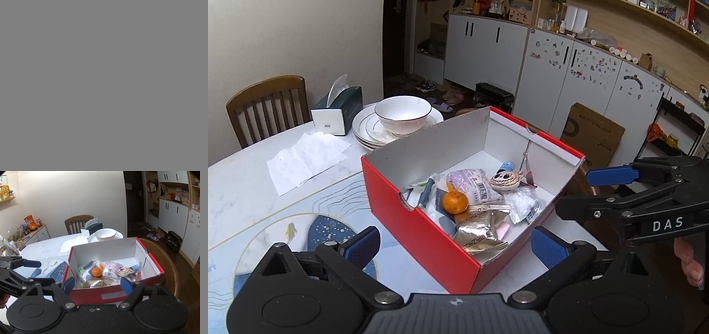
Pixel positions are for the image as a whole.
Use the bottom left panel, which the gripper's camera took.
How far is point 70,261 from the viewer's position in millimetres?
321

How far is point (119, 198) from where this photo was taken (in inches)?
43.61

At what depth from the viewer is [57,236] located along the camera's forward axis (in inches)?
56.41

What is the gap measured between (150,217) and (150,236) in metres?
0.873

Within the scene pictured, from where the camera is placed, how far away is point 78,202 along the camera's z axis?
3.709ft

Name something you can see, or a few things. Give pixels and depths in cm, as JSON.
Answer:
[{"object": "cartoon-face toy", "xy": [123, 271], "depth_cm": 29.5}, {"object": "tangerine", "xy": [96, 272], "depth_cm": 32.6}, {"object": "open red shoebox", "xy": [94, 293], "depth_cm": 22.5}, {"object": "barcoded plastic bag", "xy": [111, 268], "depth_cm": 32.7}, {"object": "white bowl", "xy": [106, 234], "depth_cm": 51.4}, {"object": "green tissue box", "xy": [92, 228], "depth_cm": 61.4}]

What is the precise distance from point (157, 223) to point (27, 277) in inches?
112.86

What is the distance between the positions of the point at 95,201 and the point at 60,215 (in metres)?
0.555

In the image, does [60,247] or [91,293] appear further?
[60,247]

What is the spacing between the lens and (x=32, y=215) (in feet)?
3.773

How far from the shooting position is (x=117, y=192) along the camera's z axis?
105.0cm

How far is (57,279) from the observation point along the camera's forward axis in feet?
1.262

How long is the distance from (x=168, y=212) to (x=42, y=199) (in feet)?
8.184

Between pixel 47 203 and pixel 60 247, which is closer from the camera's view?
pixel 60 247

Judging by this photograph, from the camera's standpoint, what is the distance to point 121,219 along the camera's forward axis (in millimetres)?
1305

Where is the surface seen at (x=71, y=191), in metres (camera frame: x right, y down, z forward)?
(-0.363, -0.894, 1.020)

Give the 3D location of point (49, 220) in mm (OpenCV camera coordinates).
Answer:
(-775, -569, 1252)

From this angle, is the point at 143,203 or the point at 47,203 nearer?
the point at 47,203
